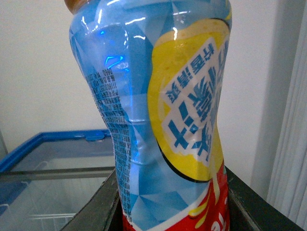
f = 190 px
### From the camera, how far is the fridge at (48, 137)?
868 mm.

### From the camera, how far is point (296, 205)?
667 mm.

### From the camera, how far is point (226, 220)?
75 mm.

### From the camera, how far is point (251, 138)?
848 mm.

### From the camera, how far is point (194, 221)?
61 mm.

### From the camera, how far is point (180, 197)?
61 mm.

